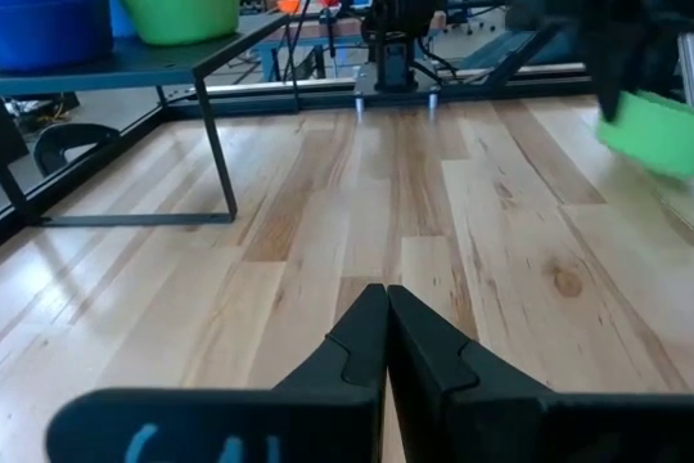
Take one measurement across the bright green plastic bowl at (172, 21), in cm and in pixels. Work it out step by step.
True size ≈ 9.1 cm
Edge pixels: (134, 23), (237, 23)
Size in the image = 237 − 134 = 103 px
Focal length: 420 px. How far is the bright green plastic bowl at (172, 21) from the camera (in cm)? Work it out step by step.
Depth = focal length × true size / size in the image = 420 × 9.1 / 103 = 37.1 cm
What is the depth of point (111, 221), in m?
0.39
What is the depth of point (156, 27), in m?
0.37
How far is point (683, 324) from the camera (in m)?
0.24
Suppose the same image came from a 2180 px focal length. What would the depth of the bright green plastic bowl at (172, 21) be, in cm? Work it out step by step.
Depth = focal length × true size / size in the image = 2180 × 9.1 / 103 = 192.6 cm
